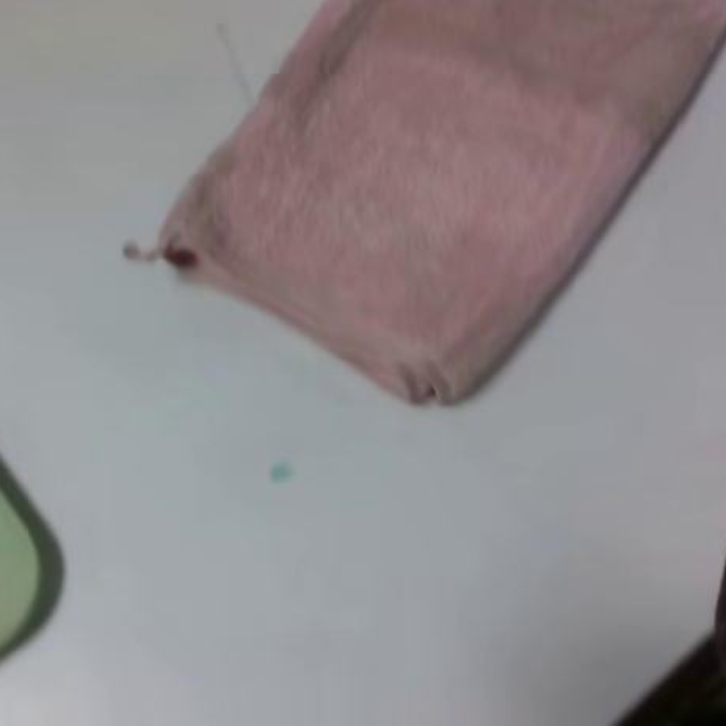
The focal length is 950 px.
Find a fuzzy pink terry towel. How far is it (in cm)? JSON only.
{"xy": [455, 126], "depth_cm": 42.5}
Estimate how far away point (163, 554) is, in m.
0.380
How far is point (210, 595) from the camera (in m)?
0.373
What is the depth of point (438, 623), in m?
0.366
